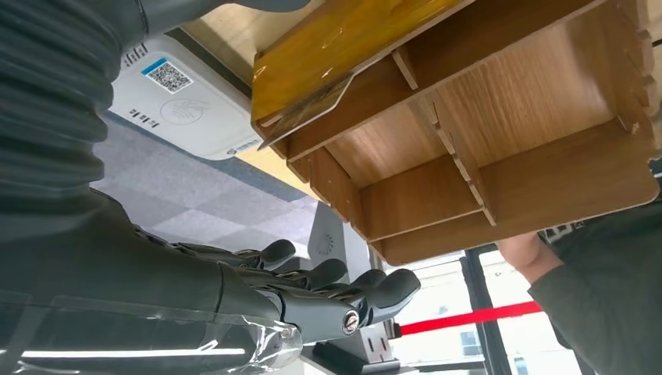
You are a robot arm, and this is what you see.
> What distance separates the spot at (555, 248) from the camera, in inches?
Roughly 32.4 inches.
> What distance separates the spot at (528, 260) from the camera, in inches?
Roughly 31.9 inches.
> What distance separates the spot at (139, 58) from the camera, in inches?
Roughly 8.4 inches.
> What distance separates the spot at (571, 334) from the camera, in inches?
Roughly 28.6 inches.
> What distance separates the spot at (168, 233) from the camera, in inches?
Roughly 112.6 inches.
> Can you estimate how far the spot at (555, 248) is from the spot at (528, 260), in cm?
Roughly 7.9 centimetres in a straight line.
